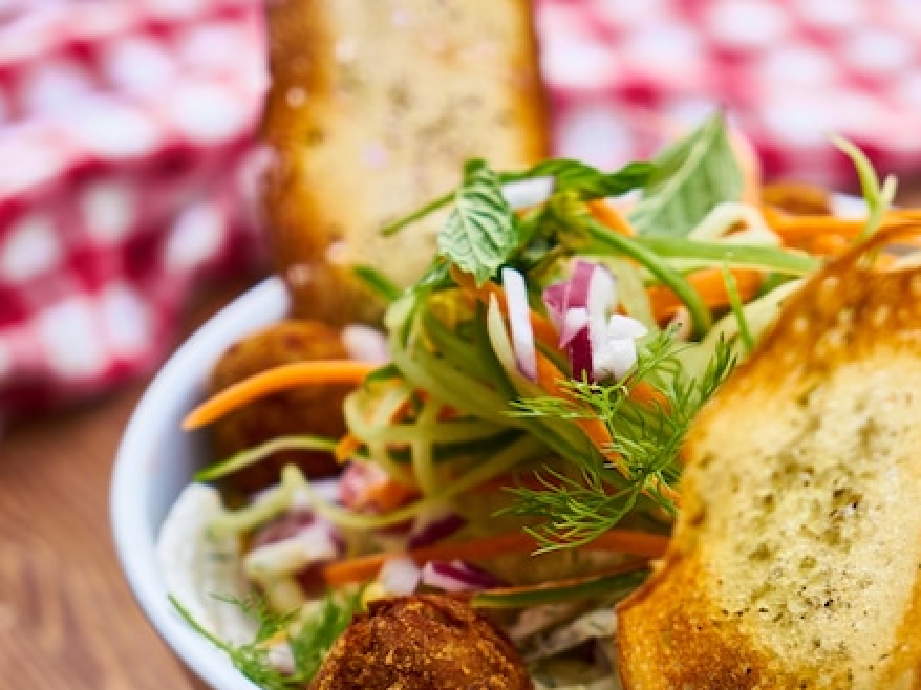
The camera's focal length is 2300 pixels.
i need the depth for the fresh dill sprig at 626,447
Use a full sentence.
Answer: The fresh dill sprig at 626,447 appears at a camera distance of 37.4cm.
how far is the grilled garlic bread at 838,521 from the fresh dill sprig at 626,447 in real life
Use a full sentence.
Answer: The estimated distance from the grilled garlic bread at 838,521 to the fresh dill sprig at 626,447 is 3.6cm.
What's the camera's distance to the shredded carrot at 491,548? Use a full sentence.
Answer: The camera is separated from the shredded carrot at 491,548 by 41.4cm.
